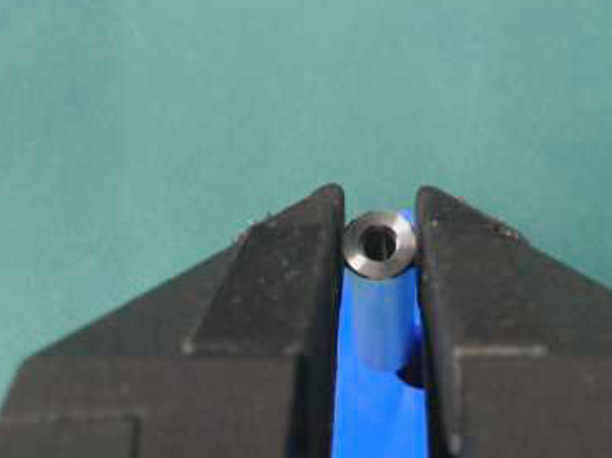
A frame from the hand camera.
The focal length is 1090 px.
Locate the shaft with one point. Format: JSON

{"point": [382, 271]}

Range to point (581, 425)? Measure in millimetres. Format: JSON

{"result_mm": 84}

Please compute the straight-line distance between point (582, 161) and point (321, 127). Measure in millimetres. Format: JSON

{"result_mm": 70}

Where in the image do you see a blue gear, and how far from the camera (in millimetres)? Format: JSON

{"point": null, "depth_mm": null}

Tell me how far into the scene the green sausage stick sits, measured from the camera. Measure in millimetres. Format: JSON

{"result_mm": null}

